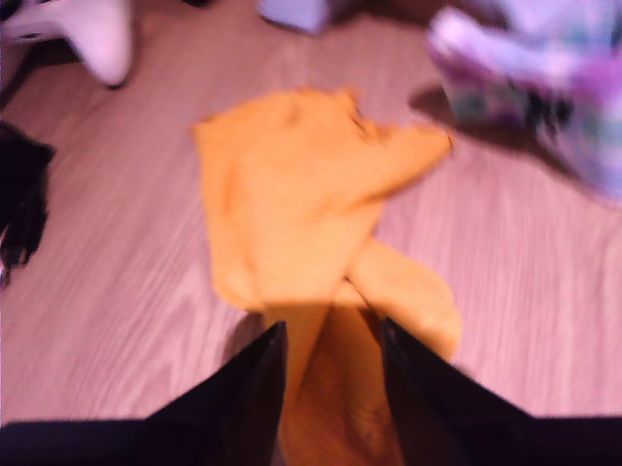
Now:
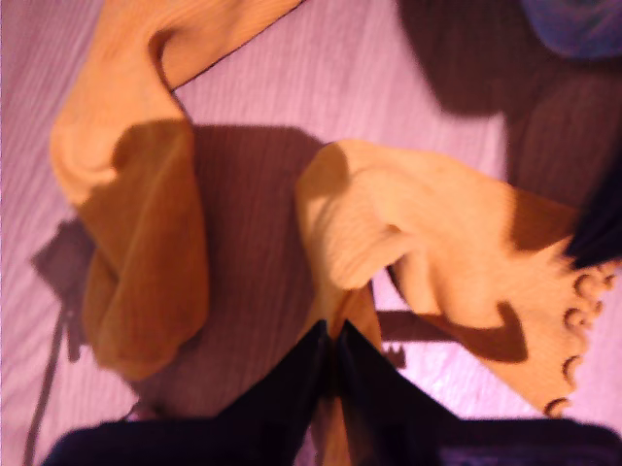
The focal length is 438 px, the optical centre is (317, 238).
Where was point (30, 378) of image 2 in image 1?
out of view
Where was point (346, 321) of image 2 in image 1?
on the gripper
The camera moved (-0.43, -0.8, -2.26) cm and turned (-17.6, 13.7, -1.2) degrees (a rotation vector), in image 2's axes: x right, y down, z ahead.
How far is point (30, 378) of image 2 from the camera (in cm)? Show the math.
Match in image 1: out of view, so can't triangulate
Depth by eye ≈ 19.9 cm
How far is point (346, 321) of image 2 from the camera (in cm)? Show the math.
Match in image 1: it moves with the camera, so can't triangulate
Depth by eye ≈ 12.7 cm
